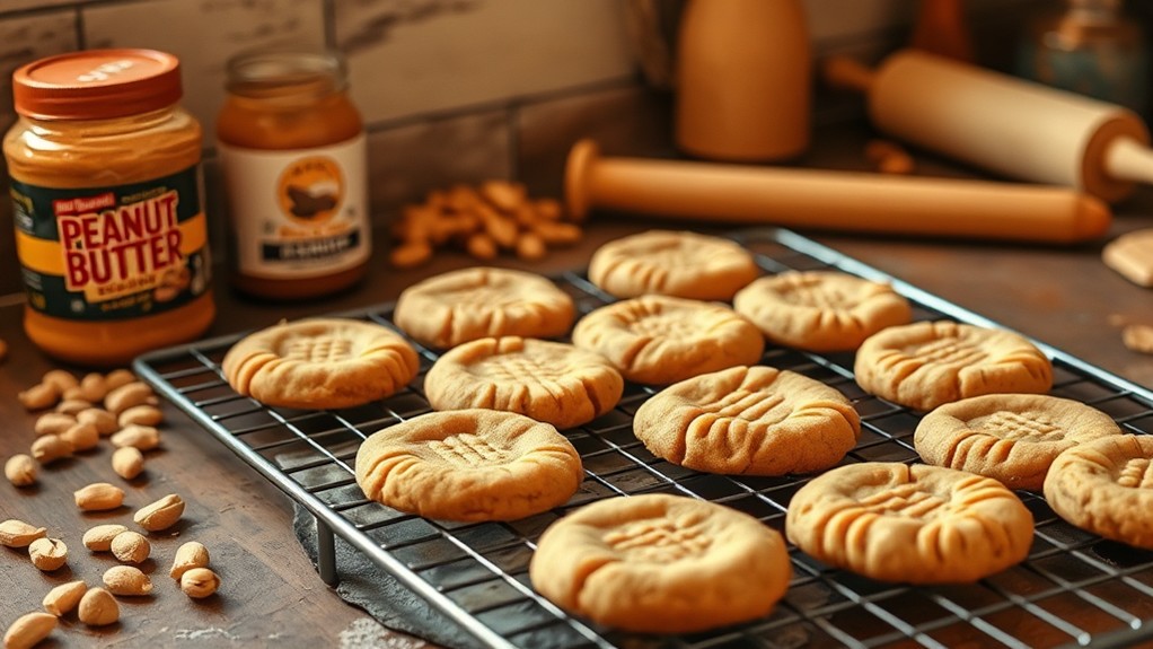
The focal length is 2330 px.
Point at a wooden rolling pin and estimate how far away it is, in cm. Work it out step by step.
Position in the image: (833, 200)
Edge pixels: (565, 181), (1109, 218)
Size in pixels = √((1109 − 565)² + (218 − 181)²) = 545 px
Real size ≈ 26.6 cm
Distance = focal length × real size ÷ size in pixels = 2330 × 26.6 ÷ 545 = 113.7 cm
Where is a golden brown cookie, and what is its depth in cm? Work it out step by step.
Position in the image: (661, 564)
Edge pixels: (534, 560), (790, 570)
Size in pixels = √((790 − 534)² + (570 − 560)²) = 256 px
Real size ≈ 8.5 cm
Distance = focal length × real size ÷ size in pixels = 2330 × 8.5 ÷ 256 = 77.4 cm
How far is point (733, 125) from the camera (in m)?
1.211
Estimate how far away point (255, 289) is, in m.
1.052
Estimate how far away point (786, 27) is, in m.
1.195
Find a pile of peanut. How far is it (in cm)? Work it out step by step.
Position in the image: (482, 224)
Edge pixels: (395, 230), (579, 226)
Size in pixels = √((579 − 395)² + (230 − 226)²) = 184 px
Real size ≈ 9.0 cm
Distance = focal length × real size ÷ size in pixels = 2330 × 9.0 ÷ 184 = 114.0 cm
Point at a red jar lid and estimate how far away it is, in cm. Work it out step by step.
Position in the image: (97, 85)
Edge pixels: (12, 91), (178, 77)
Size in pixels = √((178 − 12)² + (91 − 77)²) = 167 px
Real size ≈ 6.8 cm
Distance = focal length × real size ÷ size in pixels = 2330 × 6.8 ÷ 167 = 94.9 cm
